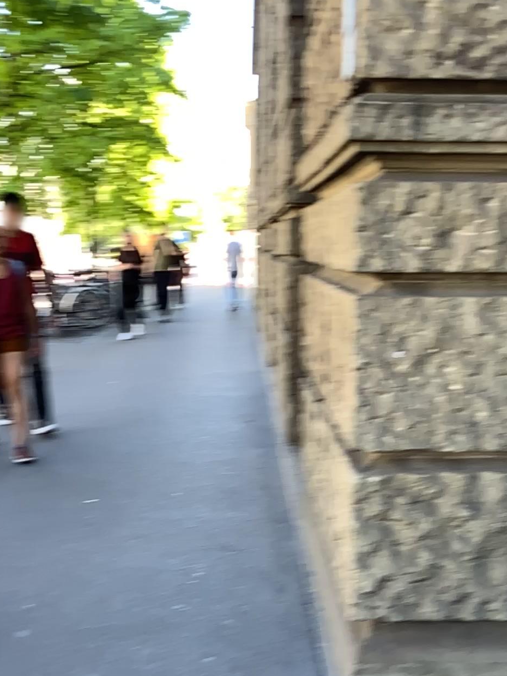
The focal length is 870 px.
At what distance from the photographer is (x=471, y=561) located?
248cm

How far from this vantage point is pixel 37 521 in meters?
4.33

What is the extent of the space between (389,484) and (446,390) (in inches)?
12.4

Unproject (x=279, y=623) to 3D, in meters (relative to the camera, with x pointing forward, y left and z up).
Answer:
(3.14, -0.09, -1.05)

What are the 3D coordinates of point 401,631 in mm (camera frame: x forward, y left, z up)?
(2525, -439, -870)

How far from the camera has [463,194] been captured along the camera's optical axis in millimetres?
2361

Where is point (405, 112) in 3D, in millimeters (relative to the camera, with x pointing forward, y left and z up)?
(2329, -405, 598)

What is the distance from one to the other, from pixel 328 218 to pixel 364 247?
5.8 inches

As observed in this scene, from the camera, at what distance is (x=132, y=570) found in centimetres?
368

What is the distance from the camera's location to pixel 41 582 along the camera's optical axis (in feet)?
11.7

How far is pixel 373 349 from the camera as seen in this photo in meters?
2.41

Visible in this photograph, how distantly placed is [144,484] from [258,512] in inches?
31.8

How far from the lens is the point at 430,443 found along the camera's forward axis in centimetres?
245

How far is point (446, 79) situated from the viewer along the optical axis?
91.7 inches

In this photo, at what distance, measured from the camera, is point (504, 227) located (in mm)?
2367
